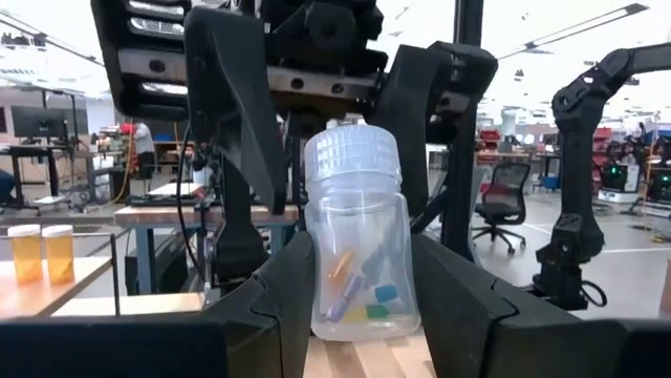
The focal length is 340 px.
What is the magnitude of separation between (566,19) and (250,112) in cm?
511.9

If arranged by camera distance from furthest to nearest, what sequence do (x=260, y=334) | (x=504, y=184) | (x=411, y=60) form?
(x=504, y=184), (x=411, y=60), (x=260, y=334)

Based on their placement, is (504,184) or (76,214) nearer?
(504,184)

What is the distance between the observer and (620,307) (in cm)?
243.4

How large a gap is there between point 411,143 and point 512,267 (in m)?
3.336

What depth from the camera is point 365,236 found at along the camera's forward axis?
0.329 feet

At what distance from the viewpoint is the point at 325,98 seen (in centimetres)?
16.9

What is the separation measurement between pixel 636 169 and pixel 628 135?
47.0cm

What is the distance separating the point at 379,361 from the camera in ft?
1.581

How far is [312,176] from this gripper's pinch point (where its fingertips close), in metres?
0.030

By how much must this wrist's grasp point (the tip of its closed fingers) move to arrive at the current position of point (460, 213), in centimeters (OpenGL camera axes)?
(19.1, -1.7, -44.6)

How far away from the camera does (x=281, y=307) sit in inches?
2.48

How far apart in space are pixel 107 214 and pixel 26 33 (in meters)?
2.498

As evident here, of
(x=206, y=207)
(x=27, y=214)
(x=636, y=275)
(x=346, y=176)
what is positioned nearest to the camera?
(x=346, y=176)

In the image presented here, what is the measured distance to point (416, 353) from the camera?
0.500 meters

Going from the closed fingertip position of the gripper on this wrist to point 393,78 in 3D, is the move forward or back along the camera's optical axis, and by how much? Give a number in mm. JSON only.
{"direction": "forward", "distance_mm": 43}

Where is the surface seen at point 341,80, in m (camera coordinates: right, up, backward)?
(0.002, 0.052, -0.159)

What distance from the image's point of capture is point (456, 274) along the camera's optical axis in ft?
0.251

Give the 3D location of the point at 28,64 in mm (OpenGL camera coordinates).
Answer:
(-4067, 1672, -4431)

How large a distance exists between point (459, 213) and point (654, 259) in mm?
4162

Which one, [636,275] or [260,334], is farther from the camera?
[636,275]

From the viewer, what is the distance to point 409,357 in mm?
491

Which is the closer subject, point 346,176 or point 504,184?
point 346,176

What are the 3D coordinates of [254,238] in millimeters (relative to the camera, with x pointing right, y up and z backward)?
(-125, -71, -510)

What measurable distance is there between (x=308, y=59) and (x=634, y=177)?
6.019 meters

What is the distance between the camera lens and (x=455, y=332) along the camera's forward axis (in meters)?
0.074

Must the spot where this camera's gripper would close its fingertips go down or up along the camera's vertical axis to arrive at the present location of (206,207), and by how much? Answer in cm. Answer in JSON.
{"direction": "down", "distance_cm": 4.9}
